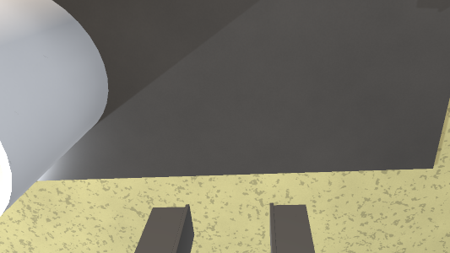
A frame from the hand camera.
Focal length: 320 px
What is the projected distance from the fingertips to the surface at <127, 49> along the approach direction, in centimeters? 7.6
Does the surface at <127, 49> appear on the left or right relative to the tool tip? left
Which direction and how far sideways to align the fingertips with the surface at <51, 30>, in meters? left: 0.080
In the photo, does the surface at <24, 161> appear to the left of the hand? Yes.
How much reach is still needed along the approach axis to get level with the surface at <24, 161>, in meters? 0.009
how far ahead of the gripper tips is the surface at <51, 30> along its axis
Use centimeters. 5.6
